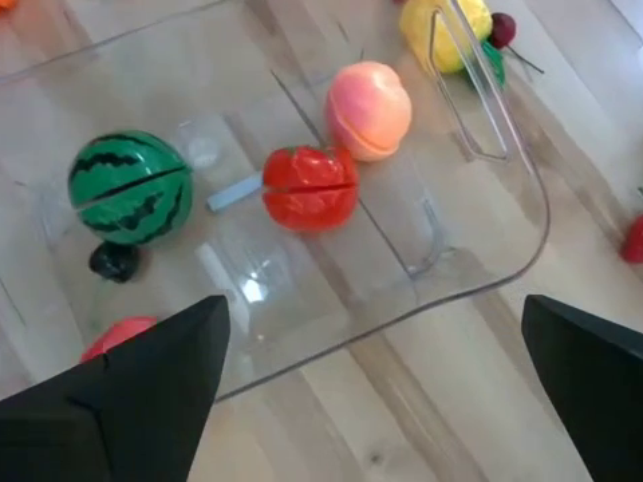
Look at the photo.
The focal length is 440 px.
- From the camera's view, which side of the cherry tomato at (x=310, y=174) should I push, right or left, to slide it toward the green fruit at (x=130, y=173)?
(A) left
(B) right
- B
- If this photo were rotated 180 degrees, which side would the green fruit at (x=130, y=173) be on, left or right?
(A) left
(B) right
- B
